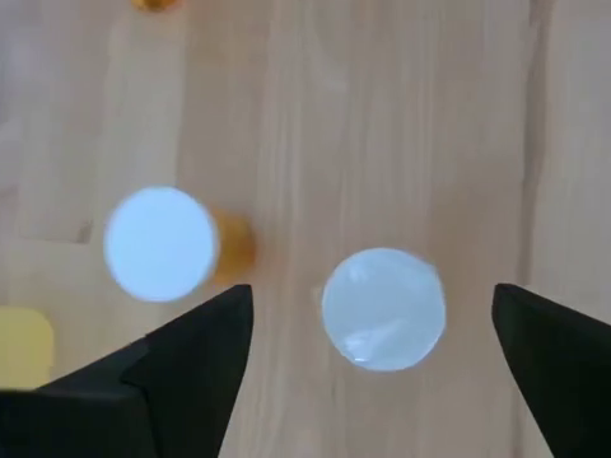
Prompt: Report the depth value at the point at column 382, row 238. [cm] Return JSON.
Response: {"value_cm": 21.4}

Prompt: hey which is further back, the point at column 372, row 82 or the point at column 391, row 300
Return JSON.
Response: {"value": "point at column 372, row 82"}

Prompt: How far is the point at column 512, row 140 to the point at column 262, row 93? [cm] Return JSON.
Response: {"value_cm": 13.6}

